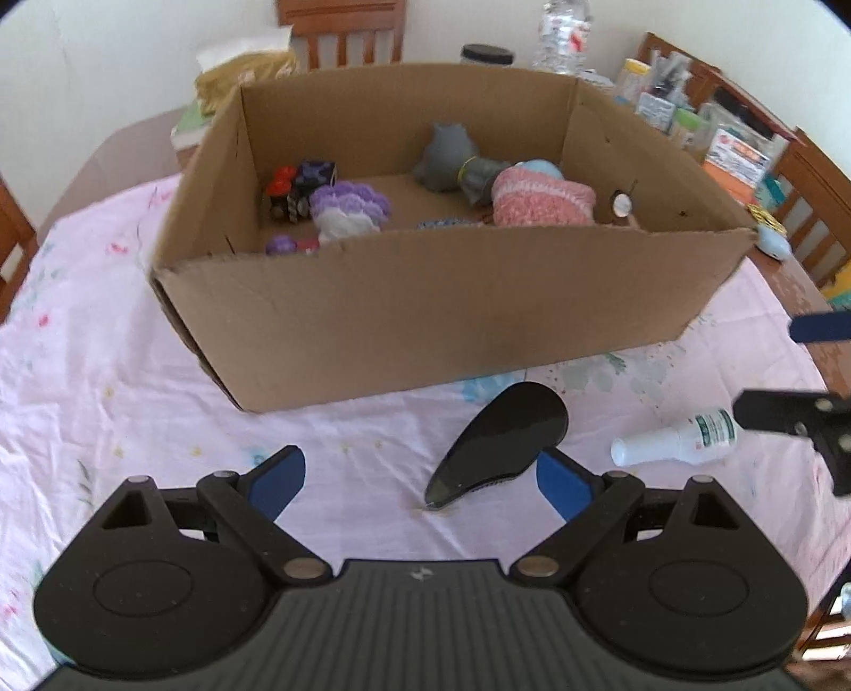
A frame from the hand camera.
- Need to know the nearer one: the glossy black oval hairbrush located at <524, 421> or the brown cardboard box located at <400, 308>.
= brown cardboard box
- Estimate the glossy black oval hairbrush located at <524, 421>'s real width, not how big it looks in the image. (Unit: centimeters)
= 3.3
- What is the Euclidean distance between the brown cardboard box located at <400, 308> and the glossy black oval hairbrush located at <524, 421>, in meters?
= 0.086
